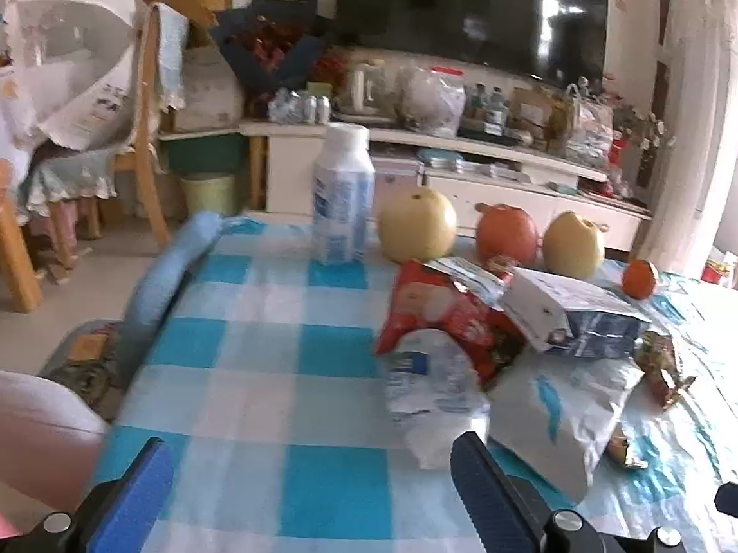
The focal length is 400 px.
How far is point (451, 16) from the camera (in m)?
1.09
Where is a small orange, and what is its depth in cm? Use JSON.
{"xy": [640, 278], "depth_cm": 35.7}
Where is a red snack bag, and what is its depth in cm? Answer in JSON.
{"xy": [426, 299], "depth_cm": 25.8}
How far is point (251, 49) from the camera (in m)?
1.06
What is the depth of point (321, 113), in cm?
116.1
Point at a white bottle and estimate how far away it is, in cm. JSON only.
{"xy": [343, 171], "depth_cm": 32.7}
